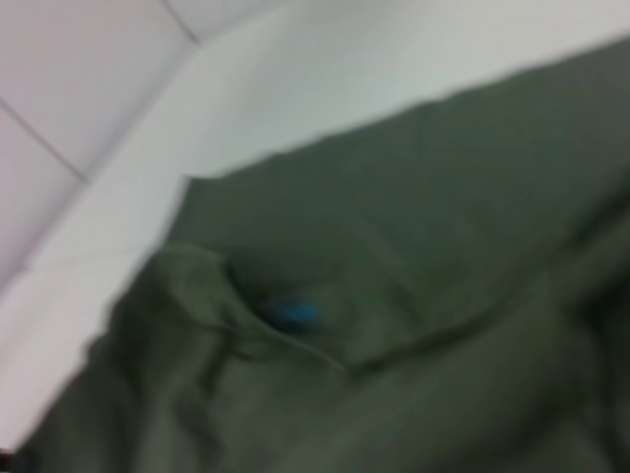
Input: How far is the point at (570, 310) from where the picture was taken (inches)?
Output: Roughly 12.5 in from the viewpoint.
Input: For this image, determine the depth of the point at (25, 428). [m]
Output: Somewhere near 0.586 m.
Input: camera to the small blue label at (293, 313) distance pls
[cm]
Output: Roughly 45.4 cm from the viewpoint.
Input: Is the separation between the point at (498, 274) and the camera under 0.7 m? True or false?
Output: True.
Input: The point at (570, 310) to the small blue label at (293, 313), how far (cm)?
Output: They're about 20.5 cm apart.
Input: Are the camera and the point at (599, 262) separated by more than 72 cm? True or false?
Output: False.
